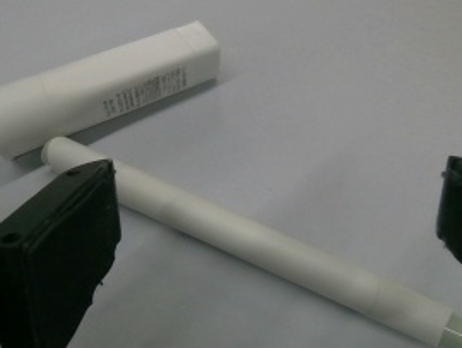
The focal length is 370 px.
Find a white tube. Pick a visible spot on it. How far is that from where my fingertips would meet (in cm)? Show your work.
Where the fingertips would meet: pixel (271, 177), depth ~ 11.4 cm
White tube: pixel (100, 90), depth ~ 13.4 cm
Forward = object depth - fingertip depth = 13.4 - 11.4 = 2.0 cm
Right of the fingertips ~ -6.0 cm
Down from the fingertips ~ -3.0 cm
Distance = sqrt(forward**2 + right**2 + down**2) = sqrt(2.0**2 + (-6.0)**2 + (-3.0)**2) = 7.0 cm
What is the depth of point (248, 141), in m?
0.150
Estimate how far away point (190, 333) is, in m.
0.111
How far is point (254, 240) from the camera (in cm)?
11.7
